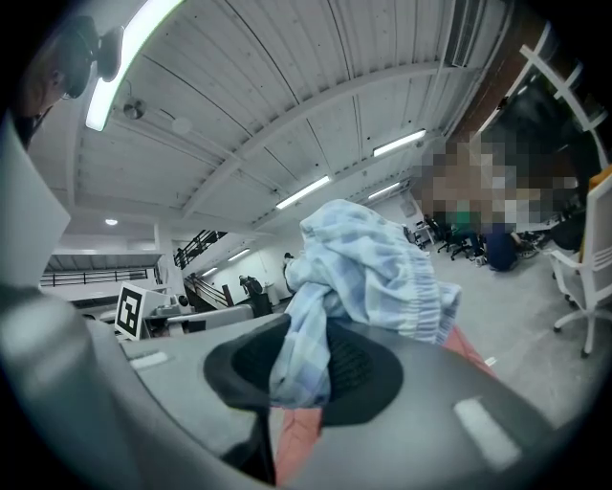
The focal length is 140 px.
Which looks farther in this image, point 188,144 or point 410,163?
point 410,163

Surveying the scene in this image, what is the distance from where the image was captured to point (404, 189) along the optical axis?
451.2 cm

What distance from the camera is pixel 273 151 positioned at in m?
2.052

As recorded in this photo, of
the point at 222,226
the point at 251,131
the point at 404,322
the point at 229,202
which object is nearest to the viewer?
the point at 404,322

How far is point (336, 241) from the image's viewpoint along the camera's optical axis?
0.347ft

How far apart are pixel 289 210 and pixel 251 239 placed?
1.589 metres

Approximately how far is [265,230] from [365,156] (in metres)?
3.491

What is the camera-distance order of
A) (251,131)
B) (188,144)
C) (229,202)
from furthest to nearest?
(229,202), (251,131), (188,144)

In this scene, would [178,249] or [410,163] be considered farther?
[178,249]

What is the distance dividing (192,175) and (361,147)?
10.564ft

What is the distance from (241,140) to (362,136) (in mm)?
2200

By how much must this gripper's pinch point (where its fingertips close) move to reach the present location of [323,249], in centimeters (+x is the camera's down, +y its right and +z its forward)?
(-4.9, 1.9, 0.4)

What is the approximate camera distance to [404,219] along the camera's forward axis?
14.910 feet

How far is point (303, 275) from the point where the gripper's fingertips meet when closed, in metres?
0.030

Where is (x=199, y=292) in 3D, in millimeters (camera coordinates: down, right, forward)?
(1816, -4102, 4597)

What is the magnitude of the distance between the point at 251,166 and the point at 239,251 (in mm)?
3171

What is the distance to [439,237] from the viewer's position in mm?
3002

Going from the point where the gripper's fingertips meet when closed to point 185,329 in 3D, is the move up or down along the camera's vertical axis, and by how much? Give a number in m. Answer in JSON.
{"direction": "down", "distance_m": 0.041}

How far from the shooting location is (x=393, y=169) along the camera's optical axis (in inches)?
151.22

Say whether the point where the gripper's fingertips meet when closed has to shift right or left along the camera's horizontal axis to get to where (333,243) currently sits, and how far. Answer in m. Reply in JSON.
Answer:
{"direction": "right", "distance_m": 0.026}

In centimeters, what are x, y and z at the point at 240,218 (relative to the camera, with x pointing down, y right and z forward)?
(-68.6, -177.3, 359.9)

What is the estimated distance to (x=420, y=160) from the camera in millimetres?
3561

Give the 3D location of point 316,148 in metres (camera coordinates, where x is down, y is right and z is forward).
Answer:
(-1.724, 0.155, 2.322)

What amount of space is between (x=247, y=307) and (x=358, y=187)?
4.887 metres

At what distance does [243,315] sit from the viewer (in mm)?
150

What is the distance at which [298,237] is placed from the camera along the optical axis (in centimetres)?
443.1

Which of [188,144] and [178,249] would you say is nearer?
[188,144]
